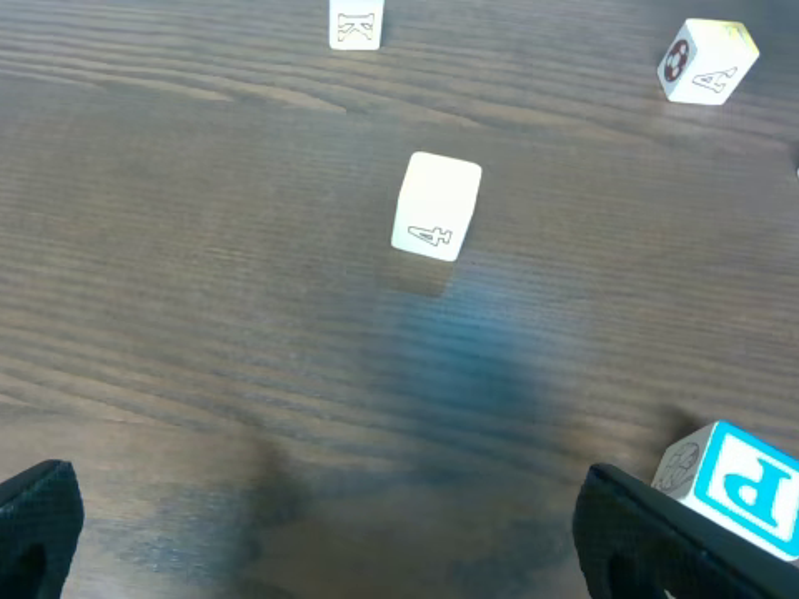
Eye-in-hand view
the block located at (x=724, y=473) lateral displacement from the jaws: right by 12 centimeters
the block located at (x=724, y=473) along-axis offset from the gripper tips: 5 centimeters
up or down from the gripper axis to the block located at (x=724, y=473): down
